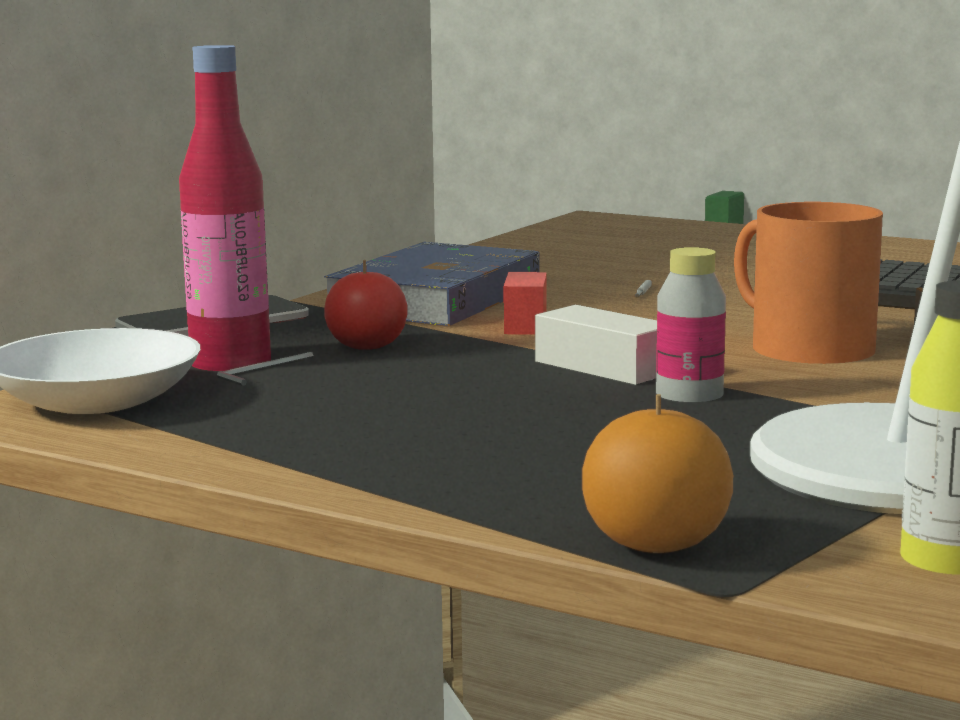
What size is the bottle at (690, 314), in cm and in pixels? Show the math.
True size ≈ 10.3 cm
Edge pixels: (689, 401), (692, 248)
Size in the image = √((692 − 689)² + (401 − 248)²) = 153 px
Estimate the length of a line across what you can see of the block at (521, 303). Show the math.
True size ≈ 3.3 cm
Edge pixels: (504, 303), (546, 303)
Size in the image = 546 − 504 = 42 px
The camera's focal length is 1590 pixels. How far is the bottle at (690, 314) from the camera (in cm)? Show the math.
Distance from the camera = focal length × true size / size in the image = 1590 × 10.3 / 153 = 107.0 cm
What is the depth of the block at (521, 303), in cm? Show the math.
Distance from the camera = focal length × true size / size in the image = 1590 × 3.3 / 42 = 124.9 cm
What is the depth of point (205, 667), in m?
1.685
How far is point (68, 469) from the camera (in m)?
0.975
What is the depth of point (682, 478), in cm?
77.1
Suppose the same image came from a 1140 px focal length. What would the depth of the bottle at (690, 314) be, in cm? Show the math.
Distance from the camera = focal length × true size / size in the image = 1140 × 10.3 / 153 = 76.7 cm
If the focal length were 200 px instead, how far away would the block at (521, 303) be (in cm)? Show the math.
Distance from the camera = focal length × true size / size in the image = 200 × 3.3 / 42 = 15.7 cm
